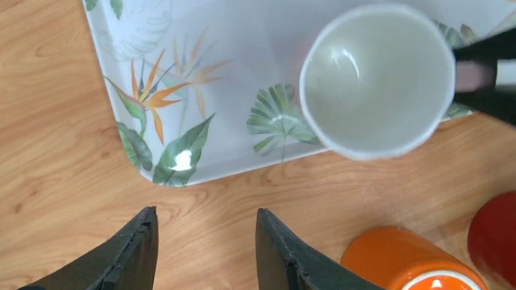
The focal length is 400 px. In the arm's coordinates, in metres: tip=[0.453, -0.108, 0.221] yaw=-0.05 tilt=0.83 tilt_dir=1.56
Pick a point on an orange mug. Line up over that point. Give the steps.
Orange mug: pixel (392, 258)
Spot straight below the gripper: (214, 174)
Gap right in the picture ≈ 0.138 m
Gap up in the picture ≈ -0.059 m
Picture right, in the arm's axes = (cos(yaw), sin(yaw)) = (cos(-0.05), sin(-0.05)) = (0.999, -0.050)
Picture up, in the arm's axes = (-sin(yaw), cos(yaw)) = (0.050, 0.999)
Move = gap right * picture right + gap up * picture up = 0.138 * (0.999, -0.050) + (-0.059) * (0.050, 0.999) = (0.135, -0.066) m
Goal = tip + move = (0.453, -0.108) + (0.135, -0.066) = (0.588, -0.174) m
Length of the move = sqrt(0.135^2 + (-0.066)^2) = 0.150 m
Lined up already (within 0.02 m)? 0.150 >= 0.02, so no
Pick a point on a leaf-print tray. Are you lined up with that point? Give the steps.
Leaf-print tray: pixel (209, 13)
Spot straight below the gripper: (214, 174)
Gap right in the picture ≈ -0.007 m
Gap up in the picture ≈ 0.136 m
Picture right, in the arm's axes = (cos(yaw), sin(yaw)) = (cos(-0.05), sin(-0.05)) = (0.999, -0.050)
Picture up, in the arm's axes = (-sin(yaw), cos(yaw)) = (0.050, 0.999)
Move = gap right * picture right + gap up * picture up = -0.007 * (0.999, -0.050) + 0.136 * (0.050, 0.999) = (0.000, 0.136) m
Goal = tip + move = (0.453, -0.108) + (0.000, 0.136) = (0.453, 0.028) m
Length of the move = sqrt(0.000^2 + 0.136^2) = 0.136 m
Lined up (within 0.02 m)? 0.136 >= 0.02, so no
